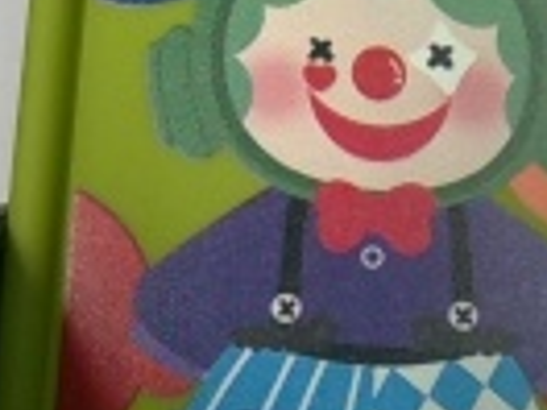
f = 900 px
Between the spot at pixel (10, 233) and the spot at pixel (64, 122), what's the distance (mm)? ~12 millimetres
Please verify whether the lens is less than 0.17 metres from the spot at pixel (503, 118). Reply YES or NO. YES
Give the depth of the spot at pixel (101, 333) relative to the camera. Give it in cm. ~8.1 centimetres
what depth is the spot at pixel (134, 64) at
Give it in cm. ~8.6 centimetres
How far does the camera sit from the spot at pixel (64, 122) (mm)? ~84 millimetres
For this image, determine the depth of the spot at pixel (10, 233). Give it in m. ~0.083 metres
